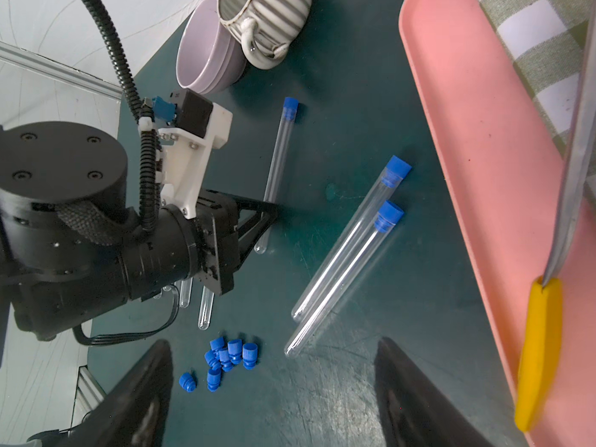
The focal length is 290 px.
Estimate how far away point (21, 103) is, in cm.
73.3
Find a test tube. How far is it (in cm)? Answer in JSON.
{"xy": [396, 170], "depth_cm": 21.9}
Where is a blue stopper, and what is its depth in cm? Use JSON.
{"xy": [186, 380], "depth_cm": 37.3}
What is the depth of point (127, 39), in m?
0.702
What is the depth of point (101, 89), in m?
0.842
